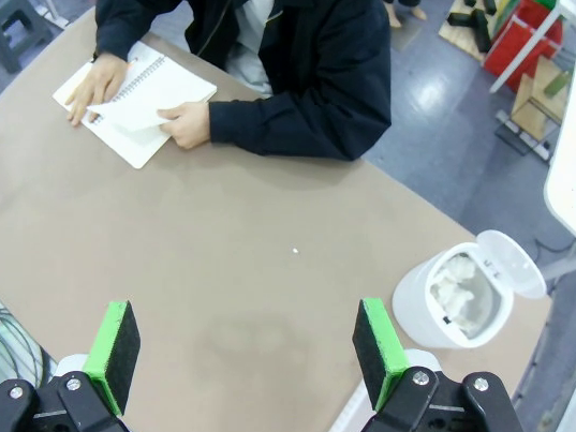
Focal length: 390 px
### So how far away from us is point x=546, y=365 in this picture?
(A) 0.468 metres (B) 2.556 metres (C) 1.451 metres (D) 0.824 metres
(C) 1.451 metres

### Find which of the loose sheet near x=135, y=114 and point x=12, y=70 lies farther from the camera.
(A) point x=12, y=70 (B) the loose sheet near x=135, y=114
(A) point x=12, y=70

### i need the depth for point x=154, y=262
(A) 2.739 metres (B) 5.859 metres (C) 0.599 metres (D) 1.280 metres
(C) 0.599 metres

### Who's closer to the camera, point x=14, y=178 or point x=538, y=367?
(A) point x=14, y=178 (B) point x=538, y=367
(A) point x=14, y=178

